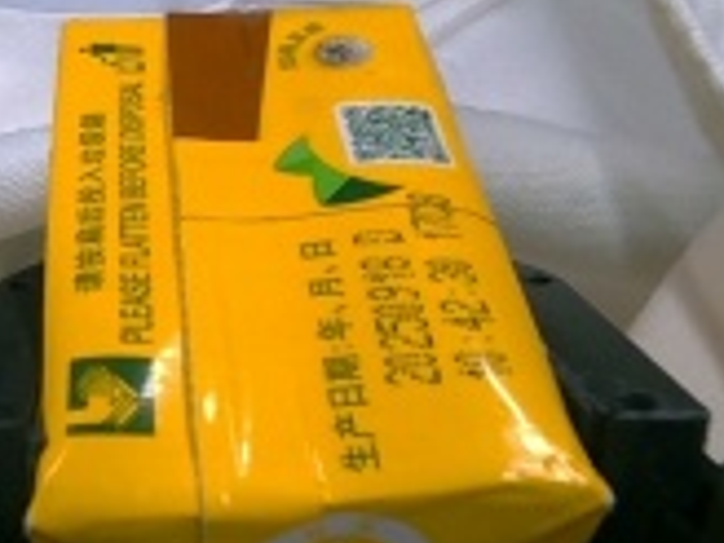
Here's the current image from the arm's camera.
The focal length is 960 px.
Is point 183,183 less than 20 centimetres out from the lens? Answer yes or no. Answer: Yes
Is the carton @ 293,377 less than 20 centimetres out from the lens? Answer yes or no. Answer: Yes
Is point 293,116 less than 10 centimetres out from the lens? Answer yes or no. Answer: Yes
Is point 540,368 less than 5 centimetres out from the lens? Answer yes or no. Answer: No
